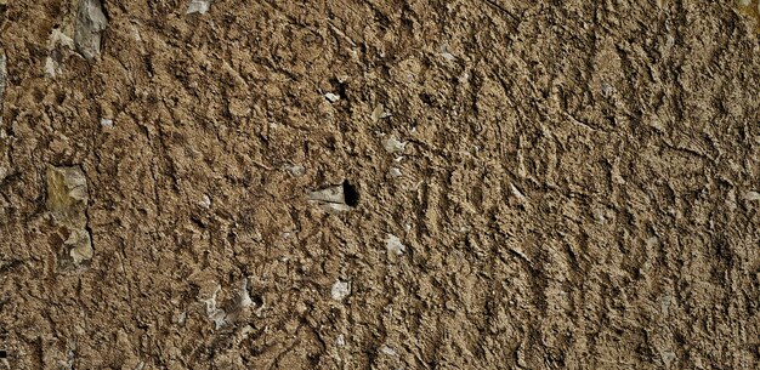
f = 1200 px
Okay, and how long is the small stone fragment near (71,209) (meters)? Roughly is fine.
0.08 metres
Is the small stone fragment near (71,209)'s width under 0.06 metres?
yep
